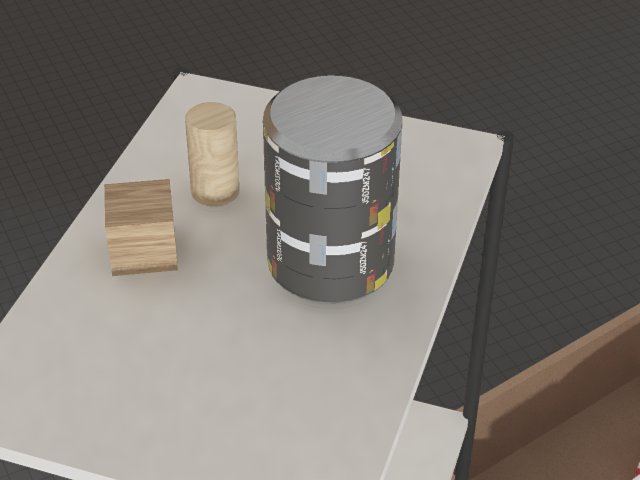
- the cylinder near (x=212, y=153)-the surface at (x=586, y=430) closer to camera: the cylinder near (x=212, y=153)
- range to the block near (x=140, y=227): 28 inches
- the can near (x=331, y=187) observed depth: 26 inches
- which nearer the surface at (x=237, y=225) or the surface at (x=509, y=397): the surface at (x=237, y=225)
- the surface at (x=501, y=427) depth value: 52 inches
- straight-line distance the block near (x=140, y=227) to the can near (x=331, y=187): 5 inches
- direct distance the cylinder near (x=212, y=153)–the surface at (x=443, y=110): 43 inches
